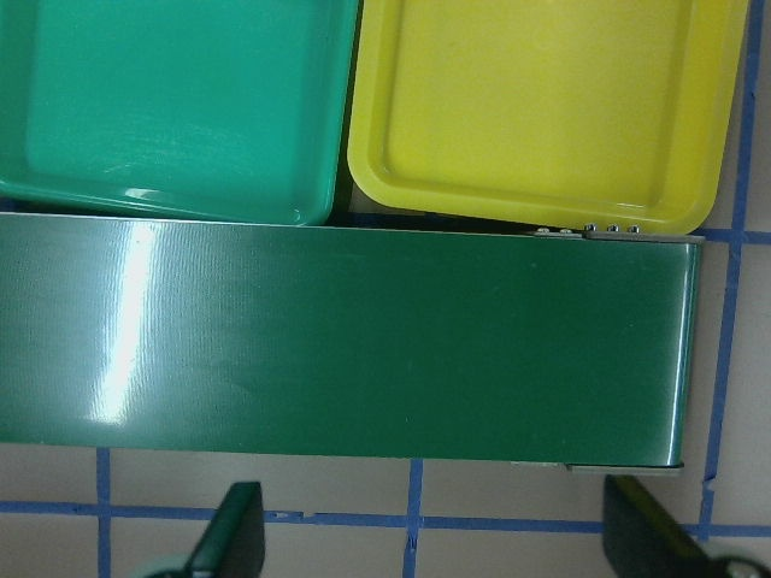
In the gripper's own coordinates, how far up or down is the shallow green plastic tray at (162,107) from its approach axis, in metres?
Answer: 0.162 metres up.
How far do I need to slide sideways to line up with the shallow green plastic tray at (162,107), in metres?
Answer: 0.178 metres to the left.
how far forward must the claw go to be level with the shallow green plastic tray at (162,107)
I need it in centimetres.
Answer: Approximately 26.8 centimetres.
